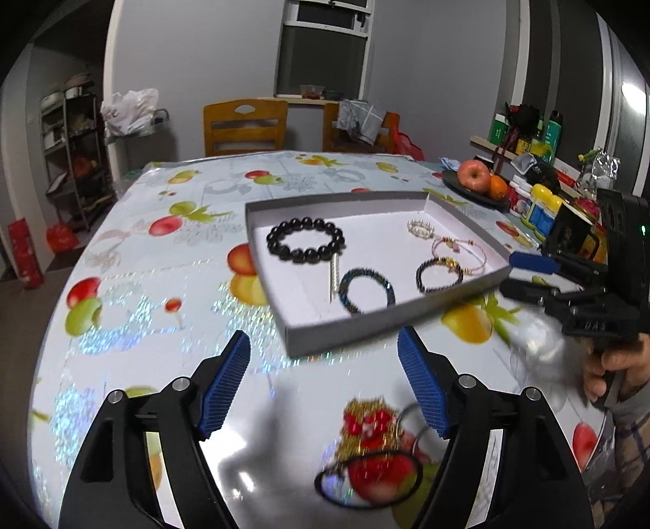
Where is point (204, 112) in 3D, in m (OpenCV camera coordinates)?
(-0.577, -0.742, 0.916)

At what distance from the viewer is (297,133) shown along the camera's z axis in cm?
124.2

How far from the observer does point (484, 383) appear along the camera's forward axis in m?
0.16

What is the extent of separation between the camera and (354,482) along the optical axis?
0.345 ft

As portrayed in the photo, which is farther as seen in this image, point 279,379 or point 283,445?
point 279,379

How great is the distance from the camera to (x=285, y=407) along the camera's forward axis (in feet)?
0.46

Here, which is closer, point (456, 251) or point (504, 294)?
point (504, 294)

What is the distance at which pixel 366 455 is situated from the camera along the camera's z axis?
0.12 m

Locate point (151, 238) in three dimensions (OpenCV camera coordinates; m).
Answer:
(-0.225, -0.039, 0.265)

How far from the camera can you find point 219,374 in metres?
0.08

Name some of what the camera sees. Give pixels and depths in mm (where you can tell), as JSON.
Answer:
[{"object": "dark red bead bracelet", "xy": [440, 275]}, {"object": "pearl ring brooch", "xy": [421, 228]}, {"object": "dark blue bracelet", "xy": [368, 291]}, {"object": "black hair tie", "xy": [372, 457]}, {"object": "pearl bar clip", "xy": [334, 277], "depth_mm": 237}, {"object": "shallow grey tray", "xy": [368, 322], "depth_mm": 172}]

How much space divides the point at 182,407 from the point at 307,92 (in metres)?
1.45

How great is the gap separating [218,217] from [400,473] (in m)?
0.34

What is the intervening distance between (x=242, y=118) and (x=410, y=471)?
4.329 feet

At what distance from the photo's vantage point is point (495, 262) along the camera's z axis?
281mm

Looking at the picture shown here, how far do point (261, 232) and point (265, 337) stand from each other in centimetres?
14.9

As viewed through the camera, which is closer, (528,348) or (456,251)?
(528,348)

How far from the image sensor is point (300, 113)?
117.2cm
